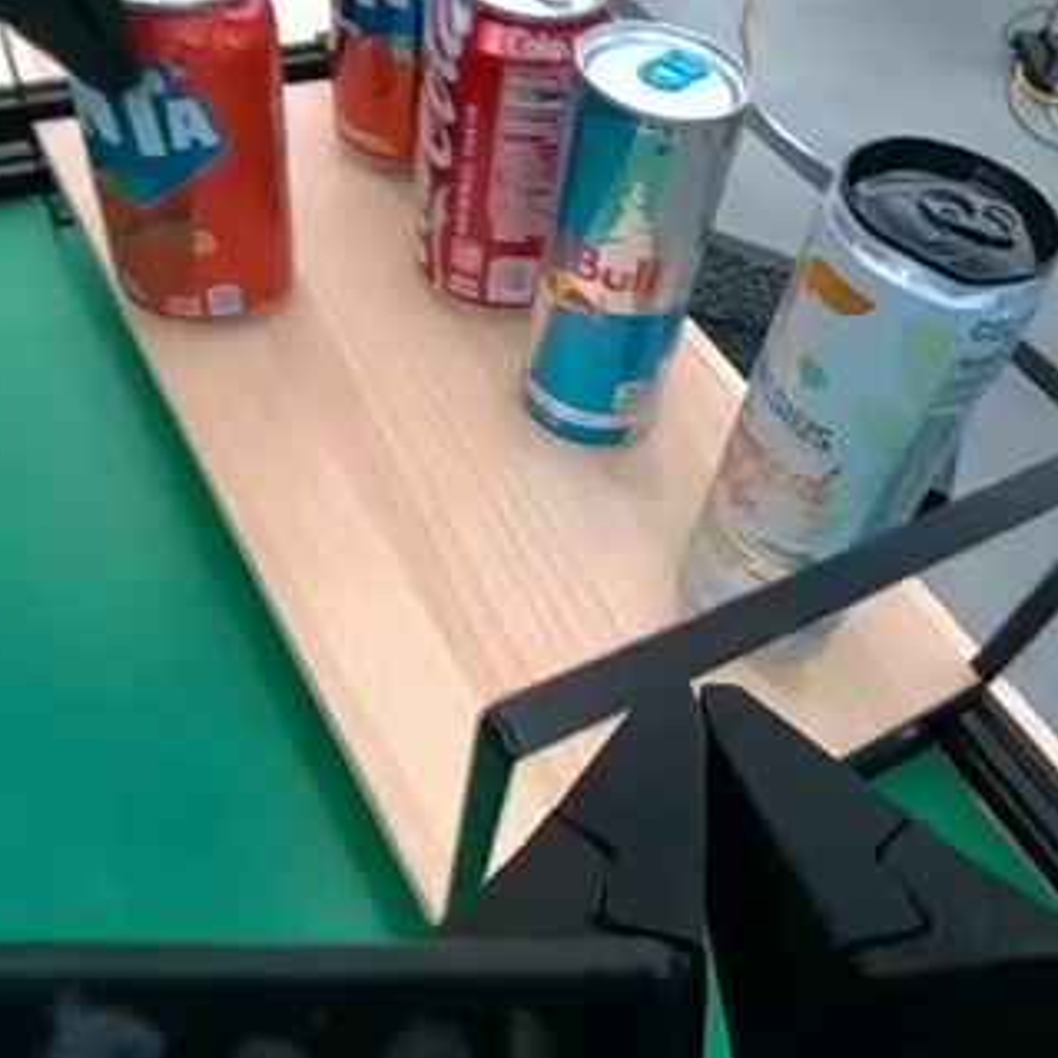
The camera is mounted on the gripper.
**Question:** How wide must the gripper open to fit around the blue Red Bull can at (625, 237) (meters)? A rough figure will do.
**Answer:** Somewhere near 0.05 meters.

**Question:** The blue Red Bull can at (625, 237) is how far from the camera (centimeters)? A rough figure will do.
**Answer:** Estimated at 33 centimeters.

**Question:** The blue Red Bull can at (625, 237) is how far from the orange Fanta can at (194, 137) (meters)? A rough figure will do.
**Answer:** Somewhere around 0.14 meters.

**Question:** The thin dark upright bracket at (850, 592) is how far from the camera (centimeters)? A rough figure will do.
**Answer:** The depth is 21 centimeters.

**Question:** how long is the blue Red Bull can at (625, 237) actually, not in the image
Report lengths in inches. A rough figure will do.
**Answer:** 6 inches, roughly.

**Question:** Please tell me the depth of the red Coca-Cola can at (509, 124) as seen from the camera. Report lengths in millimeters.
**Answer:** Roughly 366 millimeters from the viewpoint.

